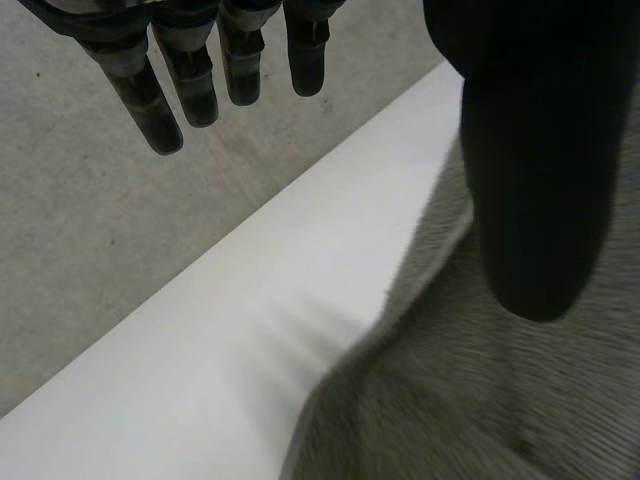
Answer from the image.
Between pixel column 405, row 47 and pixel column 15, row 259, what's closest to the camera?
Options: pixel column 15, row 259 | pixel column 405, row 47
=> pixel column 15, row 259
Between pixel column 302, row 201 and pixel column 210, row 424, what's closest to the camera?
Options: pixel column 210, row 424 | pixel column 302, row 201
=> pixel column 210, row 424
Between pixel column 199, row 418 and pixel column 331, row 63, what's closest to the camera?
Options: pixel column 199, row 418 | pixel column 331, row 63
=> pixel column 199, row 418
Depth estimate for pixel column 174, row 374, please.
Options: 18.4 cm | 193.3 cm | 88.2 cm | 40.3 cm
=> 40.3 cm
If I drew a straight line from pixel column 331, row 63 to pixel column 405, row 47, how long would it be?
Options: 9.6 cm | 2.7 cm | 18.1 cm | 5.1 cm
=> 18.1 cm
